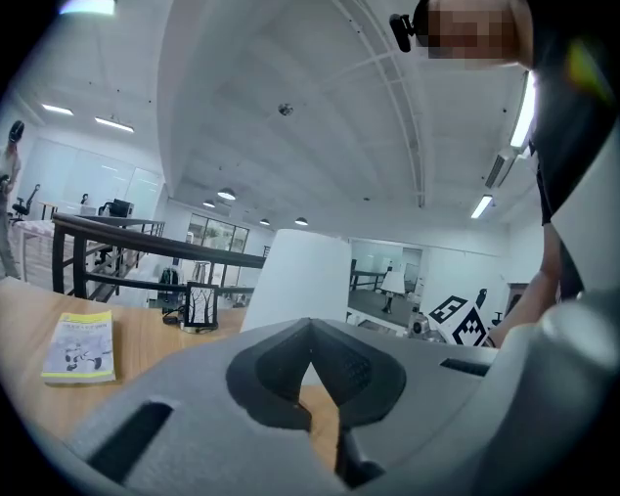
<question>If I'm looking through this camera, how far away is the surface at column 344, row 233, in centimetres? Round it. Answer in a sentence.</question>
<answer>From where the picture was taken, the surface at column 344, row 233 is about 575 centimetres away.</answer>
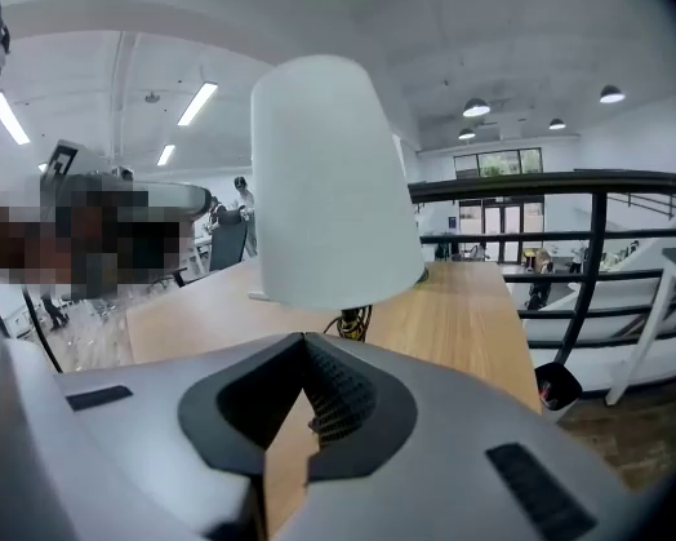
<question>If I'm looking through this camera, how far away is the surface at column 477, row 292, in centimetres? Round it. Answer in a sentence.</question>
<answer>From where the picture was taken, the surface at column 477, row 292 is about 47 centimetres away.</answer>
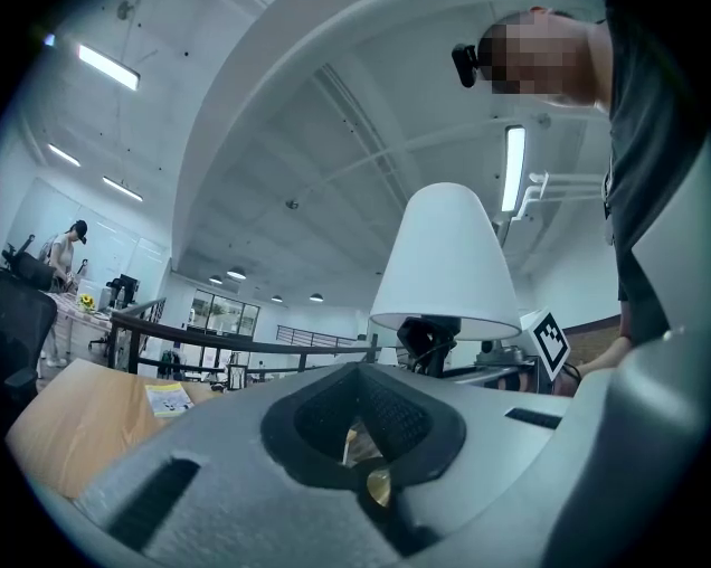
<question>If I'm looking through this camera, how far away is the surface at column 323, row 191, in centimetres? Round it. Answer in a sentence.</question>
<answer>From where the picture was taken, the surface at column 323, row 191 is about 295 centimetres away.</answer>
